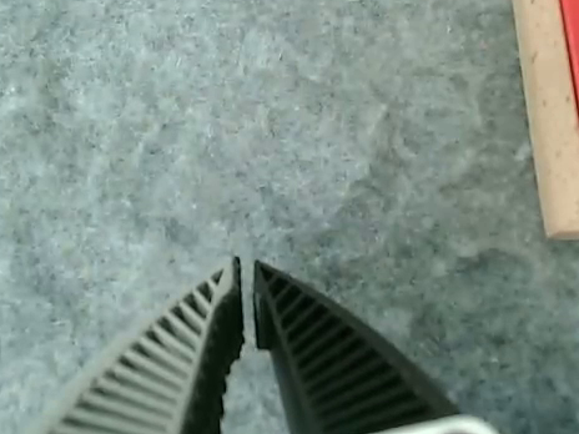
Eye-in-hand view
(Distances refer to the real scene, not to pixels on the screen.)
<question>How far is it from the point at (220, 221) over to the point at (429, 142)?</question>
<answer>approx. 0.060 m</answer>
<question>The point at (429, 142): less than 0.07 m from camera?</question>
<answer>nope</answer>
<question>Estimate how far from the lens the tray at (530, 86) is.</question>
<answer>approx. 0.146 m</answer>
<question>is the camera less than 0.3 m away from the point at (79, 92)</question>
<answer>yep</answer>
